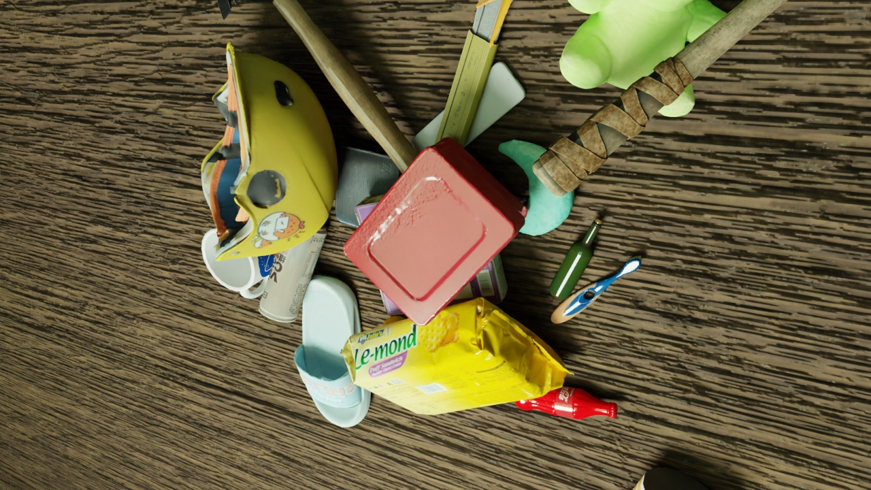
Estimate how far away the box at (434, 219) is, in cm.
64.4
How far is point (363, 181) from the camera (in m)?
0.747
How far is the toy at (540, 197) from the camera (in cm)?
65.5
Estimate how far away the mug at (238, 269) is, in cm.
86.3
